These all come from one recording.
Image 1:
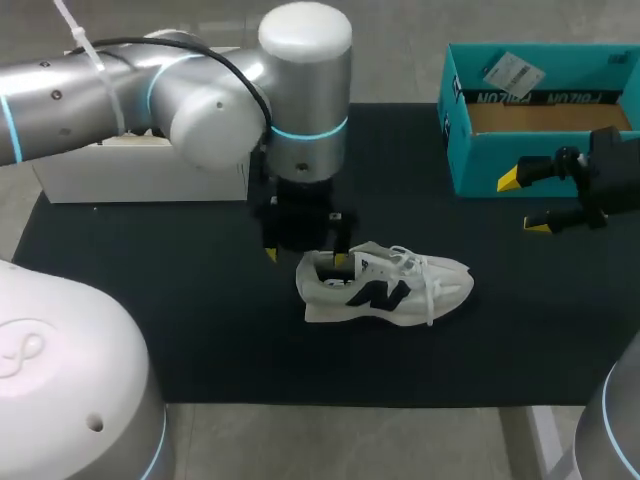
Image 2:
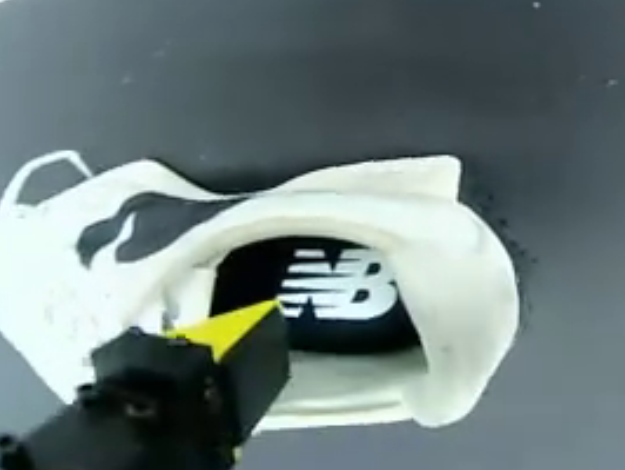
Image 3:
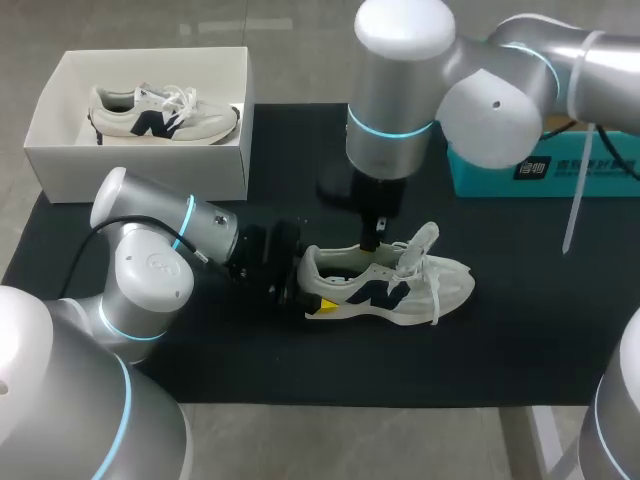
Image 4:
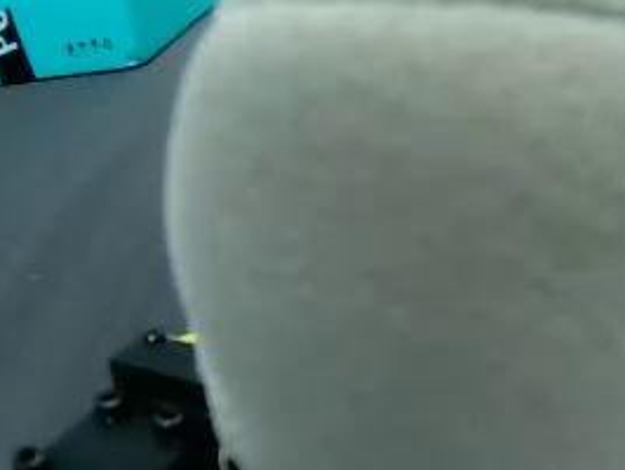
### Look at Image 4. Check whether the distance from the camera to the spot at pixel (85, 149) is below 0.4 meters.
Yep

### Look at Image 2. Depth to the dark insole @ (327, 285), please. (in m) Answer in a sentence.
The range from the camera to the dark insole @ (327, 285) is 0.204 meters.

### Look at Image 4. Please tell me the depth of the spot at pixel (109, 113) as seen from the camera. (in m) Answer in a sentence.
Measured from the camera, the spot at pixel (109, 113) is 0.304 meters away.

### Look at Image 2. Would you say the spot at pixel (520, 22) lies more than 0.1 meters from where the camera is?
Yep

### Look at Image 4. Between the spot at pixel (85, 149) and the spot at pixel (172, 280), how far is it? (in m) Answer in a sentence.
The spot at pixel (172, 280) and the spot at pixel (85, 149) are 0.139 meters apart.

